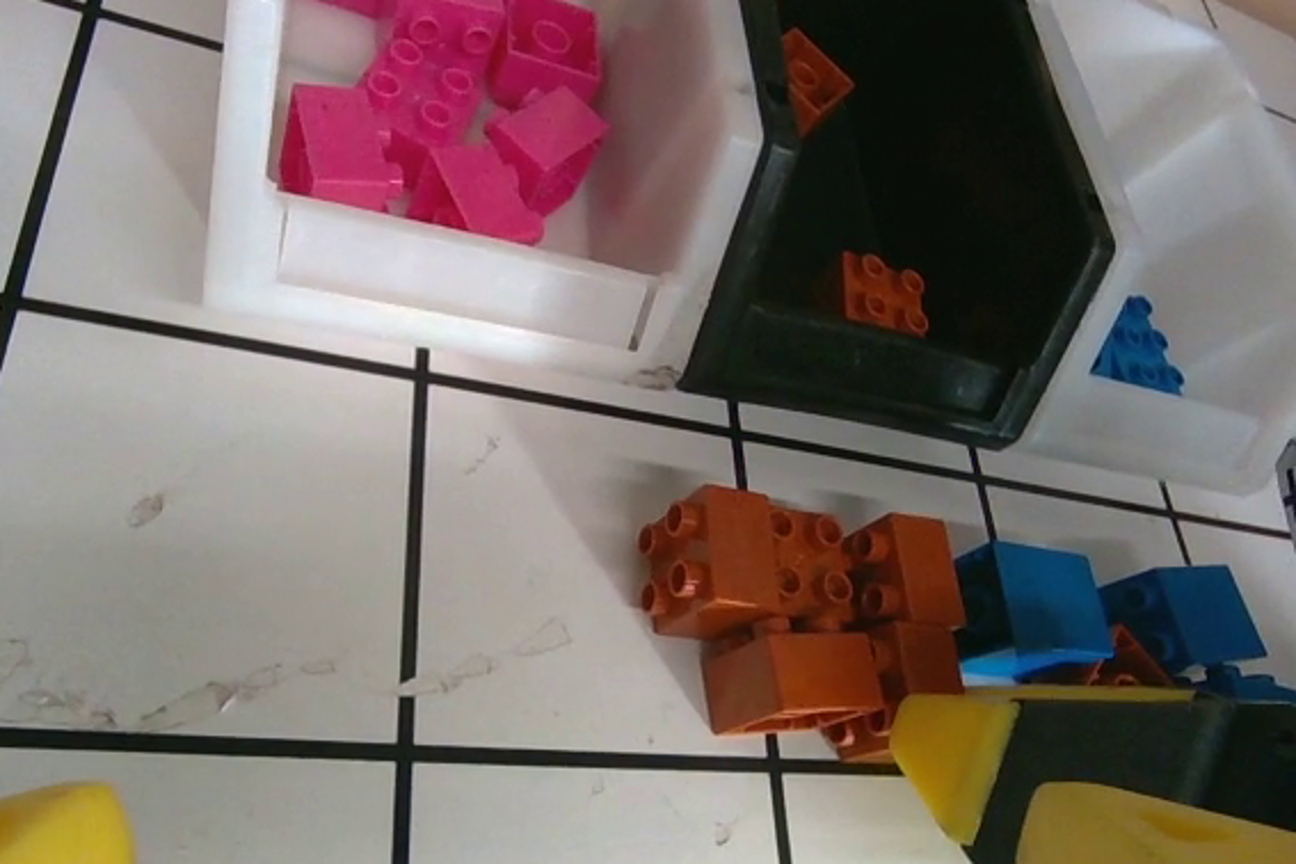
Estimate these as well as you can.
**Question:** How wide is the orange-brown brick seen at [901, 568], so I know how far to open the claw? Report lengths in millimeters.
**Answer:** About 26 millimeters, judging by the image.

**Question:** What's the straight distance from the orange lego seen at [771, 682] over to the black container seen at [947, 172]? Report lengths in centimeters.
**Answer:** I get 20.3 centimeters.

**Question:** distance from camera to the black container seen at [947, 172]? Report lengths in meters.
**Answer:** That's 0.313 meters.

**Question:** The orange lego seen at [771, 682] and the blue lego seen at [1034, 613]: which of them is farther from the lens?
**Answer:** I think the blue lego.

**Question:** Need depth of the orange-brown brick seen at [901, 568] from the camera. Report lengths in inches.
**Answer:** The orange-brown brick seen at [901, 568] sits about 9.6 inches away.

